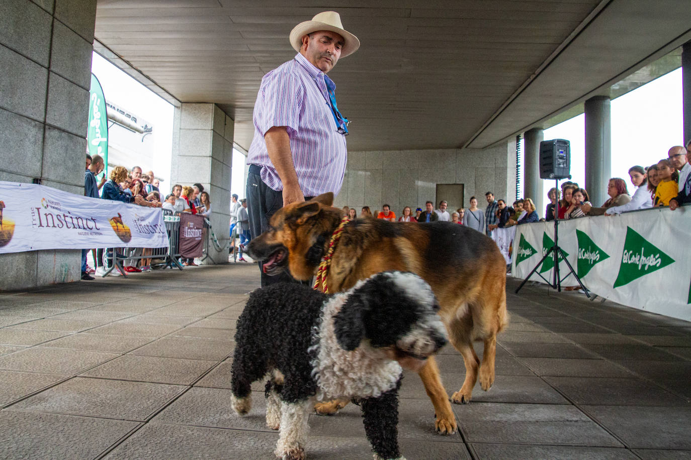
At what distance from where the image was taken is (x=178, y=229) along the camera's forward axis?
1171 cm

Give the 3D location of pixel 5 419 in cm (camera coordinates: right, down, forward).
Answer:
(-165, 92, 205)

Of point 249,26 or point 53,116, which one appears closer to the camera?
point 53,116

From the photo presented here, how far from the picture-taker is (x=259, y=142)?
116 inches

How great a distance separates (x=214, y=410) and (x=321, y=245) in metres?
1.08

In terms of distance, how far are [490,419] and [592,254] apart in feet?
20.2

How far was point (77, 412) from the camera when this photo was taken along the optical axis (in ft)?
7.14

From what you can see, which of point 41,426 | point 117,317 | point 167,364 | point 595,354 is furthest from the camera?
point 117,317

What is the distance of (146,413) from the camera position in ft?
7.25

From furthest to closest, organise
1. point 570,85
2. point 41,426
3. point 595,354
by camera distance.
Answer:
point 570,85
point 595,354
point 41,426

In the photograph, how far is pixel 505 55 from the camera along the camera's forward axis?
1039 centimetres

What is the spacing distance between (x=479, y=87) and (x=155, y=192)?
9704mm

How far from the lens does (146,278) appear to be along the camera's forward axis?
883 cm

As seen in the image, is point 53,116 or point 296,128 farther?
point 53,116

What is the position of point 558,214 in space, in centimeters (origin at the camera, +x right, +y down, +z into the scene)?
(503, -36, 997)

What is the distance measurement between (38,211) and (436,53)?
8967 millimetres

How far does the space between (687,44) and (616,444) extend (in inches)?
402

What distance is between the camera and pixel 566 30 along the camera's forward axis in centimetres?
903

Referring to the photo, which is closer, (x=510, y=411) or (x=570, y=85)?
(x=510, y=411)

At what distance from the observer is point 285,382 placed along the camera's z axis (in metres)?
1.76

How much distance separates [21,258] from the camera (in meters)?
6.33

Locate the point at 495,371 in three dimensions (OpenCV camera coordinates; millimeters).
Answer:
(1180, 1113, 3328)

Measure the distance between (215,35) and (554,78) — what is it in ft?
29.3
